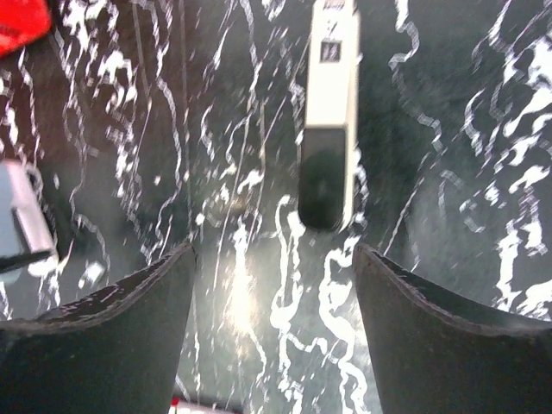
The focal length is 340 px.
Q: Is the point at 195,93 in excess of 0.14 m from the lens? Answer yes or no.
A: Yes
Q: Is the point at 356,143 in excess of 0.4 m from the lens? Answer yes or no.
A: No
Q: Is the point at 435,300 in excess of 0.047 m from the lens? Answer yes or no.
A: Yes
